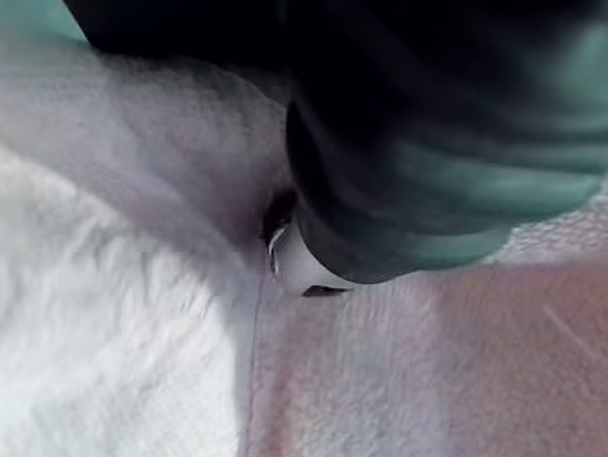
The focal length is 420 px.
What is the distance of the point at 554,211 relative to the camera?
0.221 ft

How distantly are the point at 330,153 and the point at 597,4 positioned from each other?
37 mm

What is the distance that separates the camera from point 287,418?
98 mm

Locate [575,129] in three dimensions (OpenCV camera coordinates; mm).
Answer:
(34, -12, 52)

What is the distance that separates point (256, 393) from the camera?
0.099 meters

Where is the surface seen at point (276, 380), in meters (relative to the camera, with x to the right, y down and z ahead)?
(-0.007, 0.037, 0.100)

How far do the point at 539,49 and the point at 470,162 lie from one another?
1.6 cm

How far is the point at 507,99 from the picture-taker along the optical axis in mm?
49

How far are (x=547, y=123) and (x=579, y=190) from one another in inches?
0.83

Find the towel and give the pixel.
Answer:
(64, 381)

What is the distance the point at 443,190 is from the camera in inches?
2.43

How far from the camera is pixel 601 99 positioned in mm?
50

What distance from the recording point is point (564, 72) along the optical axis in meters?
0.046

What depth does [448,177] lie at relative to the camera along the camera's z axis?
60mm
